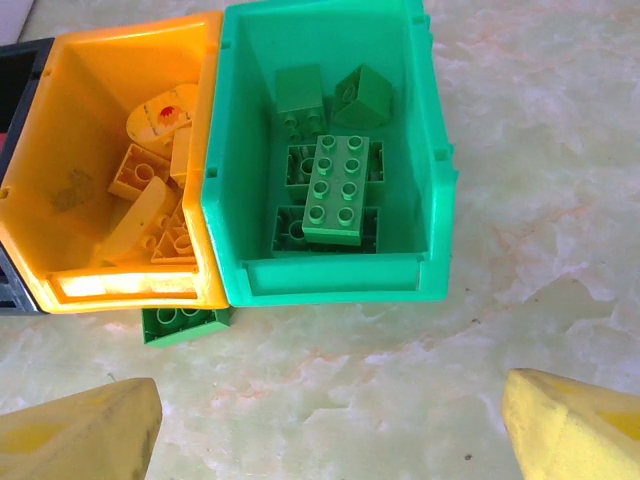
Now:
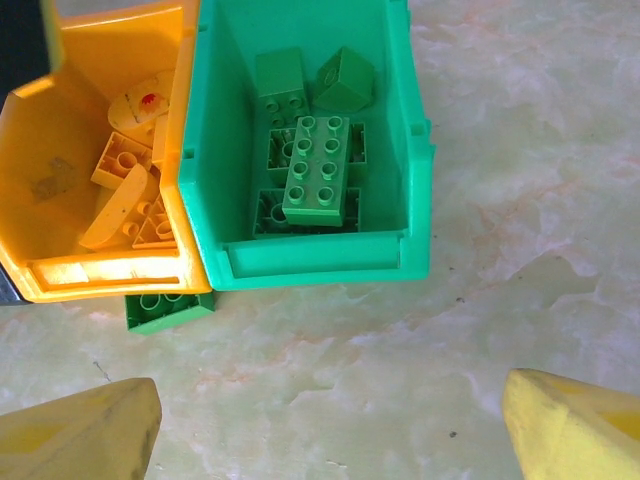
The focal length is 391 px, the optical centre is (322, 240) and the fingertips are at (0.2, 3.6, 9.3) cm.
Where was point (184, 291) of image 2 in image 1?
[201, 307]
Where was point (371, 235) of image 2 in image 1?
[391, 257]
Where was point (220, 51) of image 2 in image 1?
[241, 68]
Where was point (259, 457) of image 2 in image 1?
[273, 474]
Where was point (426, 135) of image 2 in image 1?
[450, 160]
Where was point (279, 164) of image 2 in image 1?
[297, 180]
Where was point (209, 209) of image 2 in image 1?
[230, 227]
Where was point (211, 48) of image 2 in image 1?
[234, 65]
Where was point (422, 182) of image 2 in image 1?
[445, 207]
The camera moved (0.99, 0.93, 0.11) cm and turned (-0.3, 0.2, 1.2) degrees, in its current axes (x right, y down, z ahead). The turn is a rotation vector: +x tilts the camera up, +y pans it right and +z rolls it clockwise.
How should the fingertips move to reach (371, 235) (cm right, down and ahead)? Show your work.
Same point in image 1: (391, 257)
Lens distortion: small
Without the rotation = (391, 257) rotated by (0.3, -0.2, -1.2) degrees = (390, 254)
Shift in x = 390 - 371 = 19 px
Pixels from centre = 390 - 322 = 68 px
Depth = (focal length × move right - pixels from centre × move ahead) / shift = (391 × 0.99 - 68 × 0.11) / 19 = (387.09 - 7.48) / 19 = 379.61 / 19 = 20.0 cm
Right of the camera = (x - centre x) × depth / focal length = (371 - 322) × 20.0 / 391 = 2.5 cm
Down from the camera = (y - centre y) × depth / focal length = (235 - 240) × 20.0 / 391 = -0.3 cm
Offset = (right, down, depth) - fingertips = (2.5, -0.3, 20.0) - (0.2, 3.6, 9.3) = (2.3, -3.9, 10.7) cm
Between the fingers? no
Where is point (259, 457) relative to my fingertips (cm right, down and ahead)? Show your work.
Same point in image 1: (273, 474)
Lens distortion: small
Without the rotation = (273, 474) rotated by (0.3, -0.2, -1.2) degrees = (277, 472)
Shift in x = 277 - 259 = 18 px
Pixels from centre = 277 - 322 = -45 px
Depth = (focal length × move right - pixels from centre × move ahead) / shift = (391 × 0.99 - (-45) × 0.11) / 18 = (387.09 - (-4.95)) / 18 = 392.04 / 18 = 21.8 cm
Right of the camera = (x - centre x) × depth / focal length = (259 - 322) × 21.8 / 391 = -3.5 cm
Down from the camera = (y - centre y) × depth / focal length = (457 - 240) × 21.8 / 391 = 12.1 cm
Offset = (right, down, depth) - fingertips = (-3.5, 12.1, 21.8) - (0.2, 3.6, 9.3) = (-3.7, 8.5, 12.5) cm
Between the fingers? no
